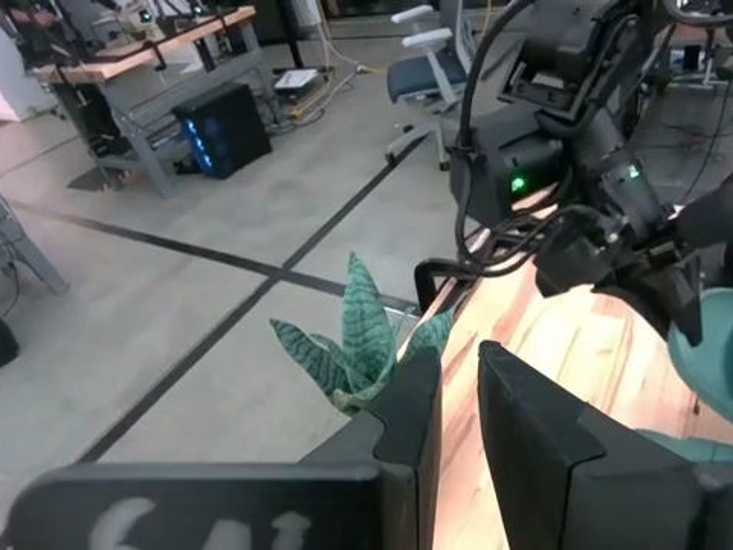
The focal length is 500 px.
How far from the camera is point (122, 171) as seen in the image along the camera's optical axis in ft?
12.263

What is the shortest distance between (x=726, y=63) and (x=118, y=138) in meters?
3.619

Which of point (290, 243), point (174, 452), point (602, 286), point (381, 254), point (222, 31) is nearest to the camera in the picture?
point (602, 286)

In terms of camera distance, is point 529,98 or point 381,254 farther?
point 381,254

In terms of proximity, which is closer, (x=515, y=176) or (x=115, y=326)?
(x=515, y=176)

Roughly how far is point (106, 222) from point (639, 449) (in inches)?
145.05

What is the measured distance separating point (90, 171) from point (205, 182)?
124.4 centimetres

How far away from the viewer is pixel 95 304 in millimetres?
2594

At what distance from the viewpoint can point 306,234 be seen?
103.87 inches

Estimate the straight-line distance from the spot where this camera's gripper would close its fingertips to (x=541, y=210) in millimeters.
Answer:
285

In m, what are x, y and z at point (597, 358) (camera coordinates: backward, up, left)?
(-0.614, -0.108, -0.300)

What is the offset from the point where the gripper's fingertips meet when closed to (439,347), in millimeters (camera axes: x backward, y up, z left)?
(-363, -49, -51)

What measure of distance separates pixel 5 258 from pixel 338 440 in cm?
331.7

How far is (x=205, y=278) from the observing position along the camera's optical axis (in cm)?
254.1

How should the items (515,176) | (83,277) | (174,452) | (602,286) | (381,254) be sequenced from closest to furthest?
(515,176) < (602,286) < (174,452) < (381,254) < (83,277)

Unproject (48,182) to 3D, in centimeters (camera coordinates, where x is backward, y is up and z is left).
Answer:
(-408.1, 72.3, 247.7)

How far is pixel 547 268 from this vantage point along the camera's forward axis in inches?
13.56

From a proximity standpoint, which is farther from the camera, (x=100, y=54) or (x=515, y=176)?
(x=100, y=54)

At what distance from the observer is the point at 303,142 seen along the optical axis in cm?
360.1

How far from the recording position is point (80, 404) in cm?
205.7

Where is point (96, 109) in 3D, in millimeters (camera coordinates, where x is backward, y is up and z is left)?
(-3236, 1035, 1672)

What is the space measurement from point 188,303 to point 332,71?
10.041ft

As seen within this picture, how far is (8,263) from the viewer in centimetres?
280.1

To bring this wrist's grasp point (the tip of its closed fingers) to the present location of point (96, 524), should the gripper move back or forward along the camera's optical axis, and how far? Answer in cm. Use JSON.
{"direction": "back", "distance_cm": 6.9}

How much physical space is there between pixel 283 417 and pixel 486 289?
1.191 meters

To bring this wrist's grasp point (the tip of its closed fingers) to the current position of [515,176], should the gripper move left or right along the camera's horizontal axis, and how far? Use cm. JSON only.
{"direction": "right", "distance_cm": 8.3}

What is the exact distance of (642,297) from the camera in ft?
1.190
